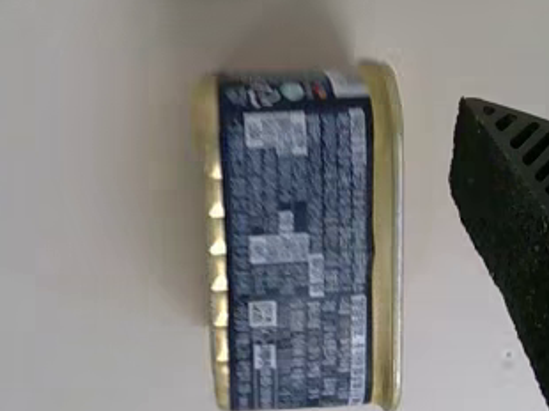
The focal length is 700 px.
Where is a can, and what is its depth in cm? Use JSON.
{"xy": [303, 149], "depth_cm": 18.8}
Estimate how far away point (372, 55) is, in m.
0.228
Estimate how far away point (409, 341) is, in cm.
25.5
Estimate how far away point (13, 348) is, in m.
0.232
